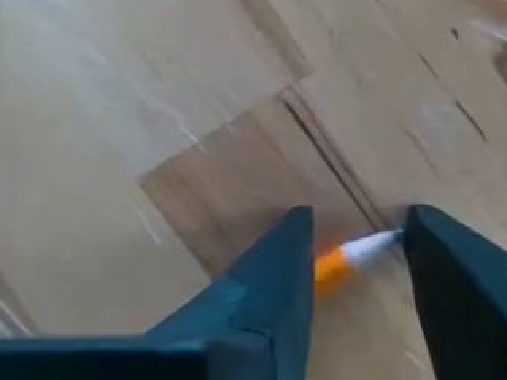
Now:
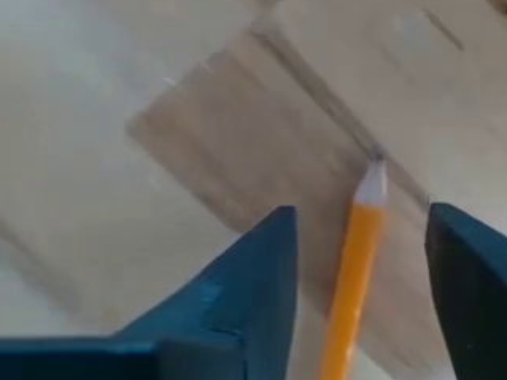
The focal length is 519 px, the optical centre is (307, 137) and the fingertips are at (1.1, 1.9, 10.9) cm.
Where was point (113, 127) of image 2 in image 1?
[122, 181]
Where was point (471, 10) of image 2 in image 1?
[496, 101]
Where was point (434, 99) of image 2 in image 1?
[450, 191]
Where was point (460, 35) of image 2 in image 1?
[483, 125]
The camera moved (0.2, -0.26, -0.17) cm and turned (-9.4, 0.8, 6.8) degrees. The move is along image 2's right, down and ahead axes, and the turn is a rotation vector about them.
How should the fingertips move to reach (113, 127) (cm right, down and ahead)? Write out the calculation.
Same point in image 1: (122, 181)
Lens distortion: small
Corrected for the turn = (122, 181) rotated by (9.4, -0.8, -6.8) degrees = (116, 118)
Shift in y = 118 − 127 = -9 px, too small to triangulate
Estimated depth ≈ 10.8 cm
Right of the camera = (x − centre x) × depth / focal length = (113 − 307) × 10.8 / 519 = -4.0 cm
Down from the camera = (y − centre y) × depth / focal length = (127 − 137) × 10.8 / 519 = -0.2 cm
Offset = (right, down, depth) − fingertips = (-4.0, -0.2, 10.8) − (1.1, 1.9, 10.9) = (-5.1, -2.1, -0.1) cm
Between the fingers? no
